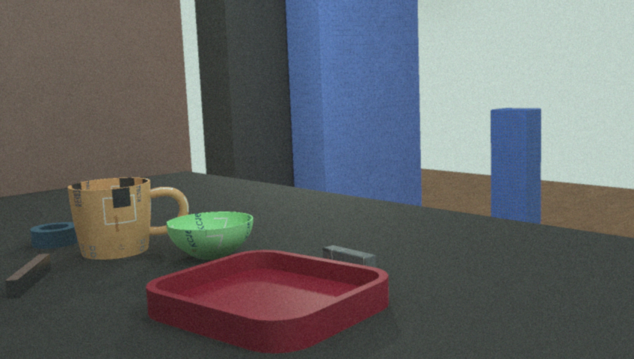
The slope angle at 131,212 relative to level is 85 deg.
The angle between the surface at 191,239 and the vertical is 19 deg.
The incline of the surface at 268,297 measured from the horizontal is 0 deg.
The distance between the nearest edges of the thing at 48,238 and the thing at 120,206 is 3.3cm.
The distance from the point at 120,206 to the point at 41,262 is 9.4cm.
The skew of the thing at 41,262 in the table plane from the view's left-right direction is 86 deg.
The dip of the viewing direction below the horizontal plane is 9 deg.
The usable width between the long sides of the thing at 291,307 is 12.8cm.
